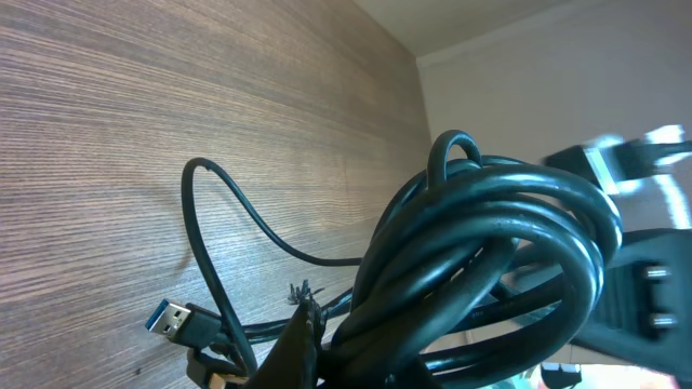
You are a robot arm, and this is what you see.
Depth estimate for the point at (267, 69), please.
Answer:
0.388 metres.
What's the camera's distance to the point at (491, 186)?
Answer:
0.081 metres.
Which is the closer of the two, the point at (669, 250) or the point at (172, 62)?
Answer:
The point at (669, 250).
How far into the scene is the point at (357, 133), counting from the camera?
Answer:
0.549 metres.
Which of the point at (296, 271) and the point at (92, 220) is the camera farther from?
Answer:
The point at (296, 271).
